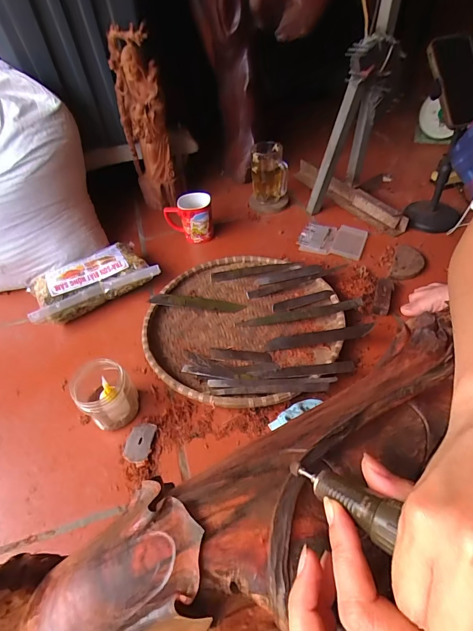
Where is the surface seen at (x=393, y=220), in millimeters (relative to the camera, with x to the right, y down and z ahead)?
(341, -207, 764)

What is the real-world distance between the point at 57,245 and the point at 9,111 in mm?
294

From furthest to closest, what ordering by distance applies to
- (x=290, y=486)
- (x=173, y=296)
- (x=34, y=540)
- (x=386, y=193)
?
1. (x=386, y=193)
2. (x=173, y=296)
3. (x=34, y=540)
4. (x=290, y=486)

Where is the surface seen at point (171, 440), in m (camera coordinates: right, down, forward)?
(-0.091, 0.176, 0.494)

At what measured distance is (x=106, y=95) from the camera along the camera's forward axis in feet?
2.766

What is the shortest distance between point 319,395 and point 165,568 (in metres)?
0.363

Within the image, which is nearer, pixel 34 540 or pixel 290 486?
pixel 290 486

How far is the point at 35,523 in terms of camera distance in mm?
436

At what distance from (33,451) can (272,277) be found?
492 mm

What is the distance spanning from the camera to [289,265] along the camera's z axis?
2.269 ft

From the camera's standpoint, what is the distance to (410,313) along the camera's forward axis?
60.3 cm

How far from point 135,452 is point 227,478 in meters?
0.303

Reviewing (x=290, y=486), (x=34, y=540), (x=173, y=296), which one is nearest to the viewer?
(x=290, y=486)

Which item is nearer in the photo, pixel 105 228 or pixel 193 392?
pixel 193 392

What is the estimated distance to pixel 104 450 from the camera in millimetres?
492

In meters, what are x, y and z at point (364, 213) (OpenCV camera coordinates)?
(0.297, -0.237, 0.816)

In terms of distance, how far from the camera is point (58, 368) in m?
0.595

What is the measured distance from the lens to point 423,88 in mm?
1049

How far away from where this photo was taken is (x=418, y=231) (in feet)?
2.469

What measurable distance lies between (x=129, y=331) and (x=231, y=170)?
658mm

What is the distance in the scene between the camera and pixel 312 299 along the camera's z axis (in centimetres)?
63.6

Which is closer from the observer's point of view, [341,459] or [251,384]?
[341,459]

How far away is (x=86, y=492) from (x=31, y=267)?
0.480m
